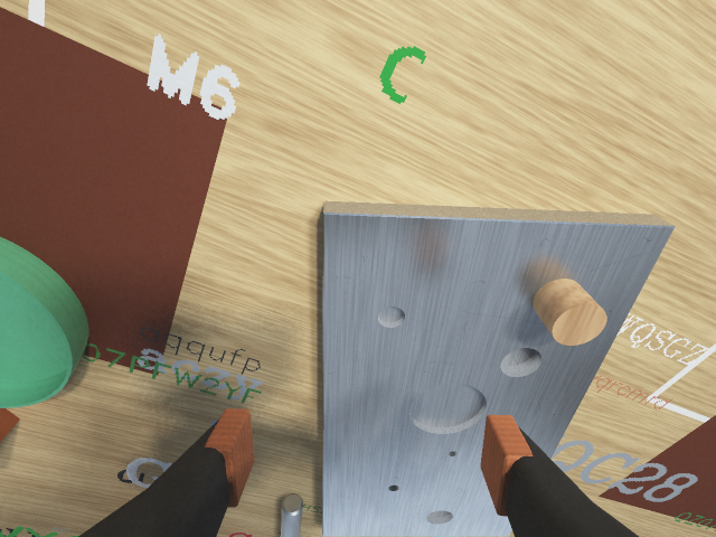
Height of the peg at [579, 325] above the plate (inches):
0.6
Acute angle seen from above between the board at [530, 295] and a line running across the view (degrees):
87
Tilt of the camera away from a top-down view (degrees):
31
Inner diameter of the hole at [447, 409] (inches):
1.3
